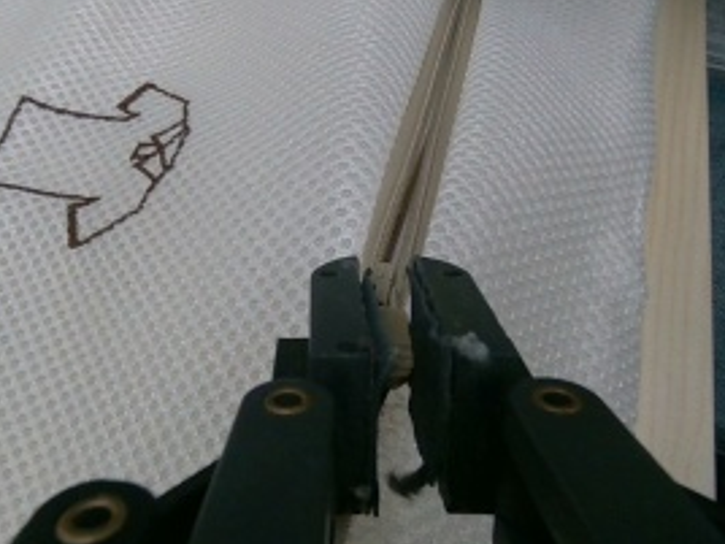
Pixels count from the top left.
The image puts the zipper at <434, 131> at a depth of 19 cm.
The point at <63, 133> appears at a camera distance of 18 cm.
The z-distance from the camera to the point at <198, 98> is 19 cm.
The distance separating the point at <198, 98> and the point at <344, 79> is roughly 5 cm.
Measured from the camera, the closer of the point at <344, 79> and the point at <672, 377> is the point at <672, 377>.
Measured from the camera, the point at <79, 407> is 15 cm away.
